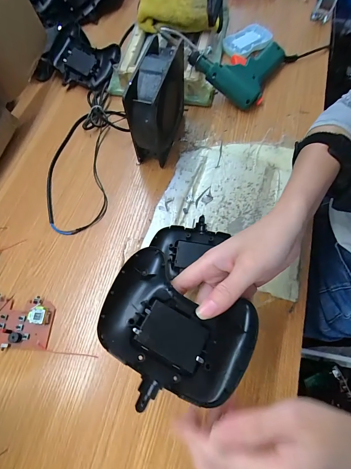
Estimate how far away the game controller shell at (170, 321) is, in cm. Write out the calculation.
Edge pixels: (141, 249), (141, 412)
Actual size parallel to the image plane ≈ 13.0 cm
Apparent size = 412 − 249 = 163 px
Focal length ≈ 260 px
Distance from the camera = focal length × actual size ÷ apparent size = 260 × 13.0 ÷ 163 = 20.7 cm
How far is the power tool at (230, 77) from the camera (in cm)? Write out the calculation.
Edge pixels: (187, 60), (284, 60)
Actual size parallel to the image plane ≈ 16.0 cm
Apparent size = 284 − 187 = 97 px
Distance from the camera = focal length × actual size ÷ apparent size = 260 × 16.0 ÷ 97 = 42.9 cm
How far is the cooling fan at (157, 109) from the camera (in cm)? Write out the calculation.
Edge pixels: (152, 35), (152, 157)
Actual size parallel to the image plane ≈ 17.0 cm
Apparent size = 157 − 35 = 122 px
Distance from the camera = focal length × actual size ÷ apparent size = 260 × 17.0 ÷ 122 = 36.2 cm
